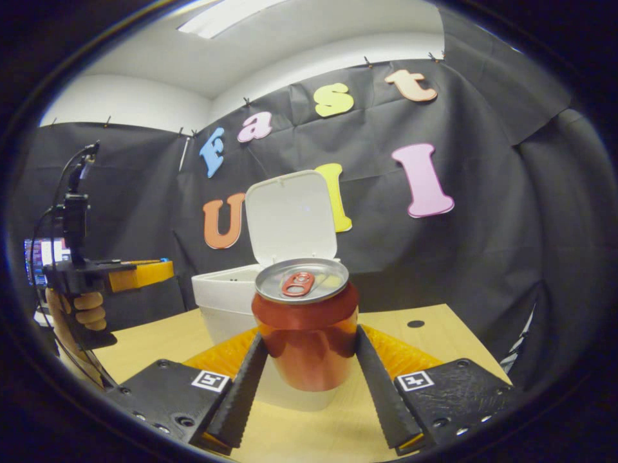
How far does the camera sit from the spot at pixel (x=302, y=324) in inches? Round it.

The spot at pixel (x=302, y=324) sits about 4 inches away.

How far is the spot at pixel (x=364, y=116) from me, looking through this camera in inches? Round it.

Maybe 29 inches.

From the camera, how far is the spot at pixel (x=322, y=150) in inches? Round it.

The camera is 32 inches from the spot at pixel (x=322, y=150).

